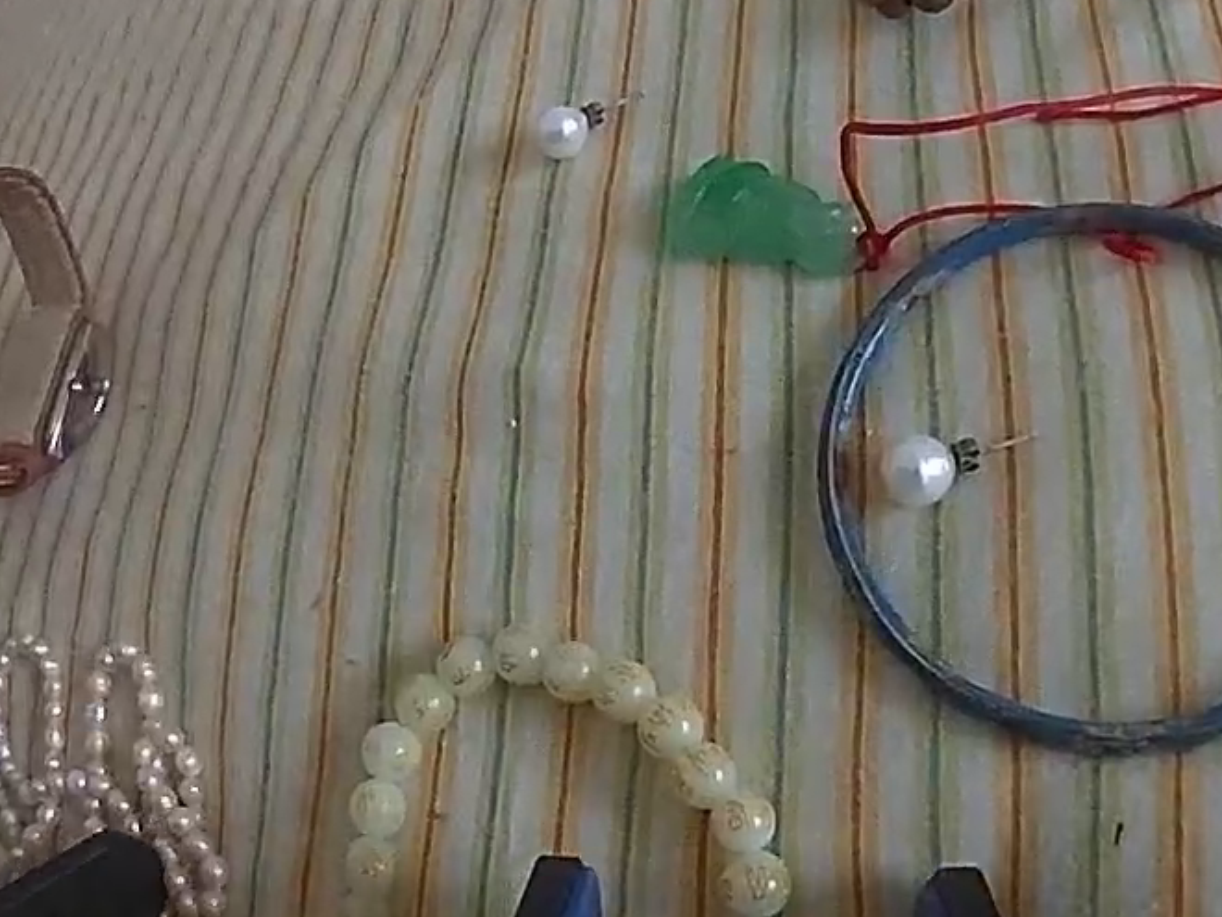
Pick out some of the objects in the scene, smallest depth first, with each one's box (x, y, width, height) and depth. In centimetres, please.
pearl earring: [878, 433, 151, 75]; 13.2 cm
pearl earring: [528, 98, 98, 65]; 16.5 cm

